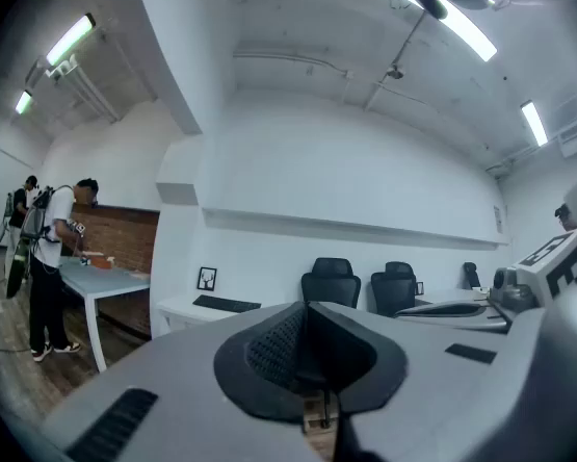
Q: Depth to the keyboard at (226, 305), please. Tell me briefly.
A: 3.1 ft, roughly.
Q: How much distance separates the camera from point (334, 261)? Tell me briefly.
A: About 4.4 ft.
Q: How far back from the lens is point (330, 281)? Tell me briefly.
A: 4.3 ft from the camera.
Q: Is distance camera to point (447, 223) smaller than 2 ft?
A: No
